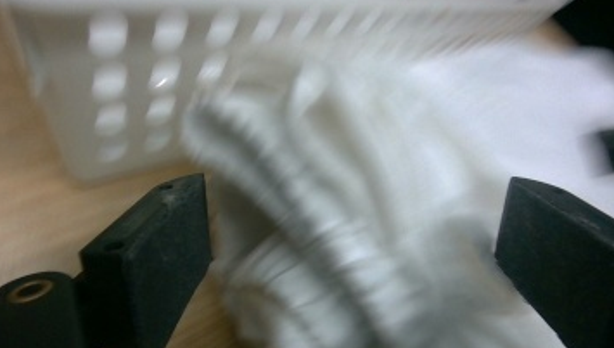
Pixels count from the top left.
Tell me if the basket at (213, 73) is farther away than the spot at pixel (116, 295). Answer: yes
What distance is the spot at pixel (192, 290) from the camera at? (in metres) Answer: 0.090 meters
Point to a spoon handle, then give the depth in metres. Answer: I don't see a spoon handle.
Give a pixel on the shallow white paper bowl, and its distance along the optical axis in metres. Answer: I don't see any shallow white paper bowl in this image.
